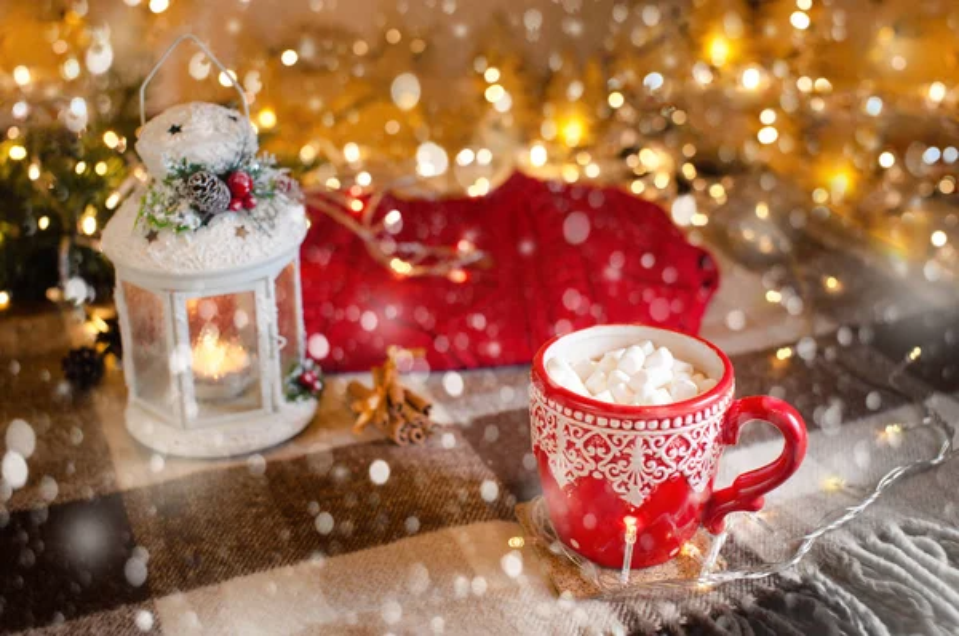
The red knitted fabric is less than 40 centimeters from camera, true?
No.
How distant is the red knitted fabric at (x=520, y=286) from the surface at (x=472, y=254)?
Approx. 5.2 centimeters.
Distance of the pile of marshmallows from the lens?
Approx. 71.9 centimeters.
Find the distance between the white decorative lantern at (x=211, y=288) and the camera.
Approx. 78.8 centimeters.
